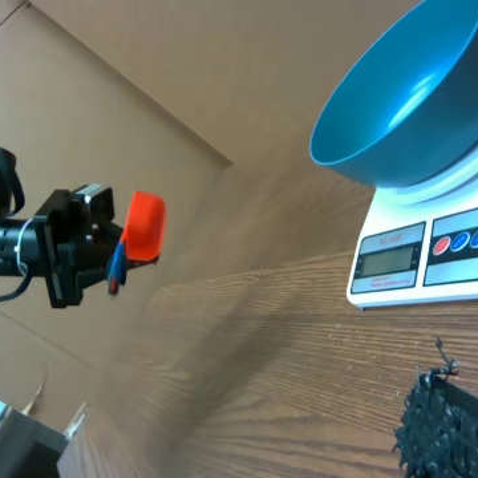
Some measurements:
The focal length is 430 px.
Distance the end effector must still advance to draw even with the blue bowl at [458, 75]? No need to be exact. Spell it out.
eight inches
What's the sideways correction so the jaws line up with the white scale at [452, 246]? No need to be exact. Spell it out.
right seven inches
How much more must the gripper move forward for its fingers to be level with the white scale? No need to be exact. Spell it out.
eight inches
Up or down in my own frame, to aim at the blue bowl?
up
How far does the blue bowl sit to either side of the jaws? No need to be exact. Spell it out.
right six inches
